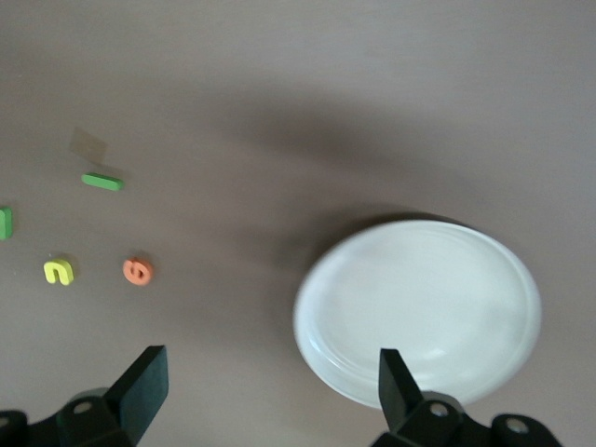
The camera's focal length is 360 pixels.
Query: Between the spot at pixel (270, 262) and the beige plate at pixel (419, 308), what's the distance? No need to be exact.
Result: 14 cm.
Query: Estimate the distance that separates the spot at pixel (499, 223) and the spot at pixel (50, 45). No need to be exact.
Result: 38 cm.
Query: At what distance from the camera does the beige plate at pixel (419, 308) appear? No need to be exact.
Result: 32 cm.
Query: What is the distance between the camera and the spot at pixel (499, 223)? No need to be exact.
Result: 29 cm.
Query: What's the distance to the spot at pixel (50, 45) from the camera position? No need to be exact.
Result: 27 cm.
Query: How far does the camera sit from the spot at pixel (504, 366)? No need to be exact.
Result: 32 cm.
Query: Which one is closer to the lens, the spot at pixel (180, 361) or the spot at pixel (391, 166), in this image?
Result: The spot at pixel (391, 166).
